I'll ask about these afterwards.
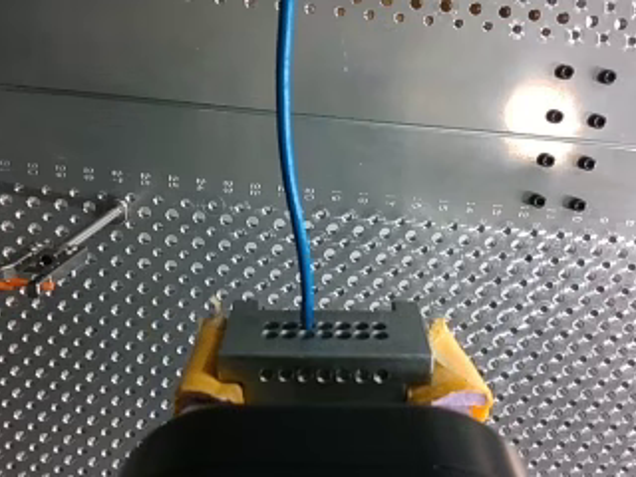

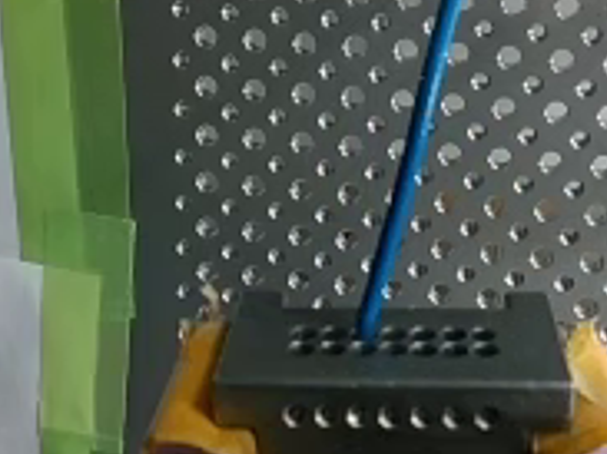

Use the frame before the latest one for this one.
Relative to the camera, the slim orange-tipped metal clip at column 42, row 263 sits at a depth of 320 mm.
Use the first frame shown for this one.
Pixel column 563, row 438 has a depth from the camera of 500 mm.
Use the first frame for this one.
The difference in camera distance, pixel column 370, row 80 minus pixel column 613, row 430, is -80 mm.
